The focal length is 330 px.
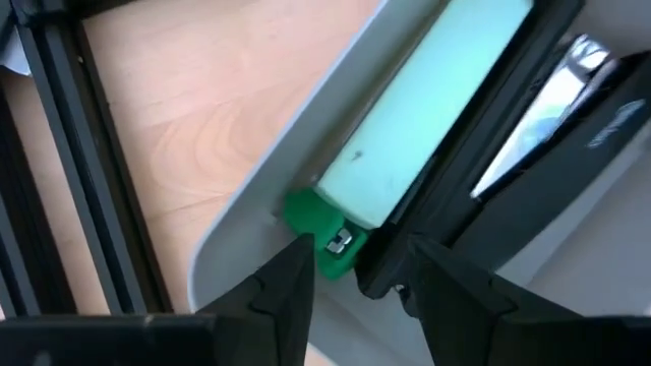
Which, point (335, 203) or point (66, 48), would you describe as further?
point (66, 48)

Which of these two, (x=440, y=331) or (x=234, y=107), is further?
(x=234, y=107)

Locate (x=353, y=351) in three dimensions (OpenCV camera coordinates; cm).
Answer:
(1.1, 7.0, 13.9)

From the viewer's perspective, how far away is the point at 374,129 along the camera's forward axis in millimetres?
120

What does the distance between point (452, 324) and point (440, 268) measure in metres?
0.013

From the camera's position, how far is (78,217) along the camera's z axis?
0.580ft

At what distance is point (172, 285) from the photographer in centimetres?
18.1

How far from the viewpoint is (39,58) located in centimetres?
16.0

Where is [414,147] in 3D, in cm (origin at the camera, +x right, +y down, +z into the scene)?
(3.2, -1.4, 12.1)

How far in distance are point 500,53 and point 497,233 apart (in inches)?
2.93

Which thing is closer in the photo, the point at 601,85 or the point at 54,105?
the point at 601,85

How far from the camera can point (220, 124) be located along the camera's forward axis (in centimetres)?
17.9

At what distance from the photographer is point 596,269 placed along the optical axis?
14.4 cm

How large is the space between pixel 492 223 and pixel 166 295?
16.8cm

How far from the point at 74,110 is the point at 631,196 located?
273mm

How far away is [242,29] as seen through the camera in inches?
6.94

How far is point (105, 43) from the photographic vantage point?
0.590ft
